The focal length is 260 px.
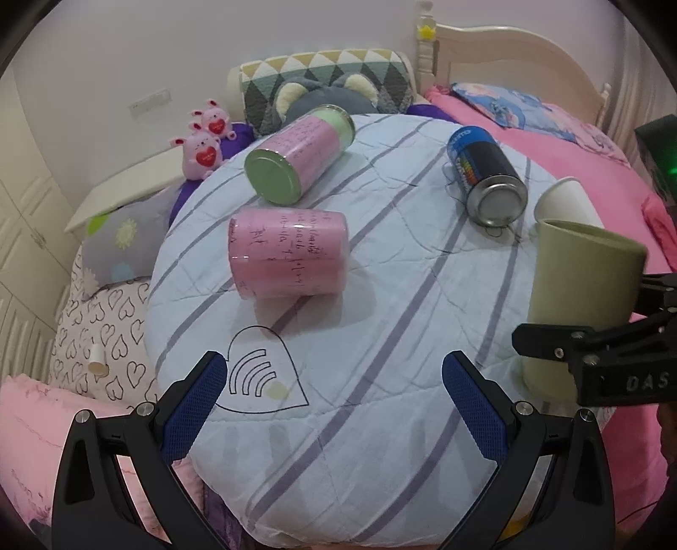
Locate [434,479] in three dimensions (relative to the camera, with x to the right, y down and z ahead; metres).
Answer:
(0.058, 0.114, 0.107)

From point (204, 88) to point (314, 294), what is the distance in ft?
4.070

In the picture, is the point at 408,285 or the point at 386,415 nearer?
the point at 386,415

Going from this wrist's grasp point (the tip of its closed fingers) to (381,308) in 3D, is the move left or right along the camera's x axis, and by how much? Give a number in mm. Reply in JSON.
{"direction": "right", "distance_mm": 34}

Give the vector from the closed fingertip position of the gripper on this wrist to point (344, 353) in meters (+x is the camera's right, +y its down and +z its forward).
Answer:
(0.008, 0.013, 0.030)

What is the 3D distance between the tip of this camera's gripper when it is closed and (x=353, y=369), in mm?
34

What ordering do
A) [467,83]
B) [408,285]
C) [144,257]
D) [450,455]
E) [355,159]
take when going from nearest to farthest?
[450,455], [408,285], [355,159], [144,257], [467,83]

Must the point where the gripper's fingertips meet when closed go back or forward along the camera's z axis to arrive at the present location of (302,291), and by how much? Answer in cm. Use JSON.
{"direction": "forward", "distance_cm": 3.3}

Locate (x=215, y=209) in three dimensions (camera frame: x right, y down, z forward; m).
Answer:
(-0.130, -0.076, 0.262)

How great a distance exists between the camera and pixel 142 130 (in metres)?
0.904

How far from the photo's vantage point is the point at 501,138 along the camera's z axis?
2.185ft

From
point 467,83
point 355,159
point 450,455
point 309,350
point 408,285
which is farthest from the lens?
point 467,83

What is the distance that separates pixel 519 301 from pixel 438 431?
0.123 m

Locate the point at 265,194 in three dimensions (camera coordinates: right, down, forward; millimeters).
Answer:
(-69, -86, 254)

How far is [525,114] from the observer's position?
752mm

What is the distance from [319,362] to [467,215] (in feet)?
0.652

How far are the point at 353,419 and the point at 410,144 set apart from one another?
0.345 meters

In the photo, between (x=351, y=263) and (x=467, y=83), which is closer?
(x=351, y=263)

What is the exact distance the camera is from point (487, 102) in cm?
76.0

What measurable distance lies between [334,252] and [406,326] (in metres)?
0.070

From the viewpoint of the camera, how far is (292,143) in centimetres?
21.7

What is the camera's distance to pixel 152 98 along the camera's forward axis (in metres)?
0.792

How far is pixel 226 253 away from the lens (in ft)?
0.720

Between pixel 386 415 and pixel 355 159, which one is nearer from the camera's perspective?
pixel 386 415

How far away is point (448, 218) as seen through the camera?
231 millimetres

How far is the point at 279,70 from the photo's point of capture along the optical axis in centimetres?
75.4

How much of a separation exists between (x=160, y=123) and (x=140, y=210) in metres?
0.545
